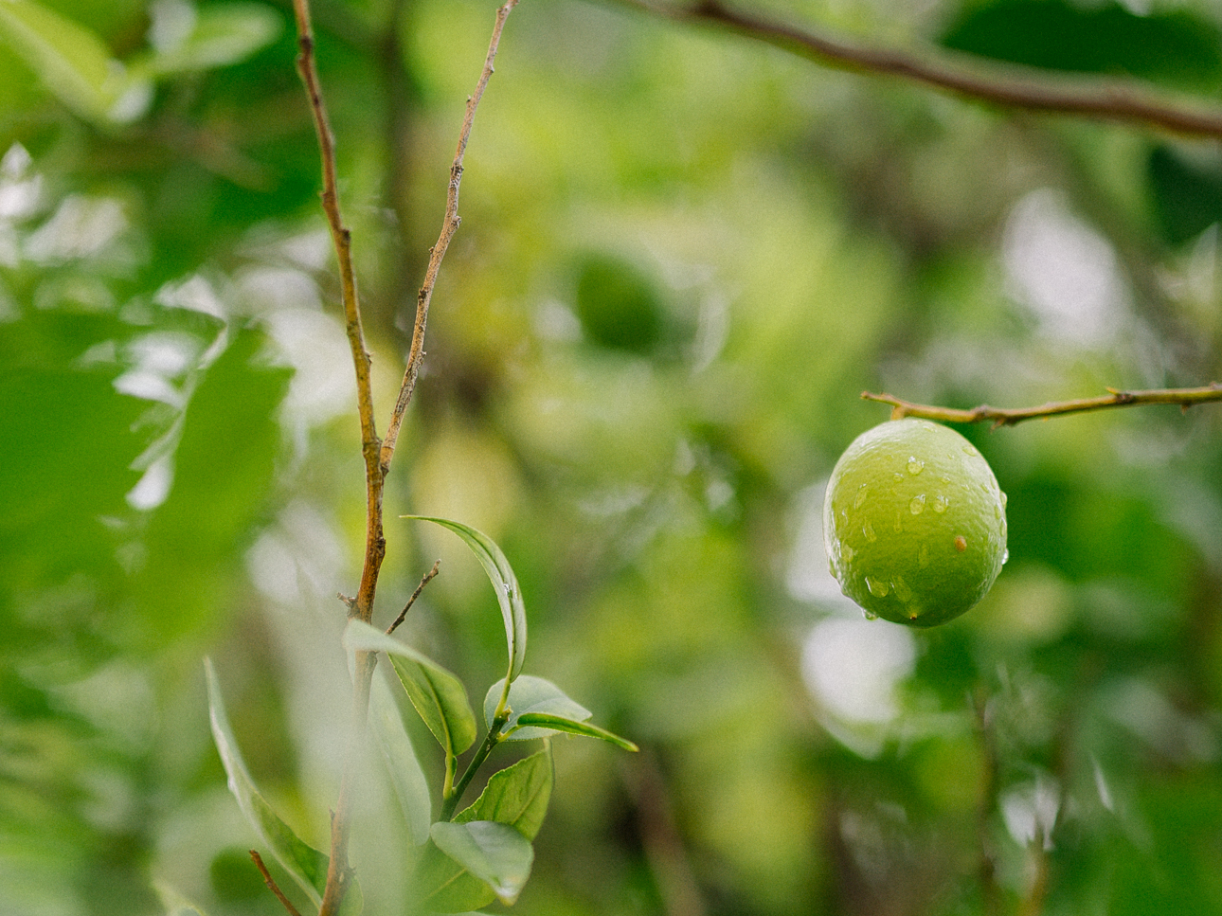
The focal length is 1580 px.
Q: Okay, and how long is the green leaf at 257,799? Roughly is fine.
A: 2 inches
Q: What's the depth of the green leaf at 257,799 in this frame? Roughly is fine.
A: 12 inches
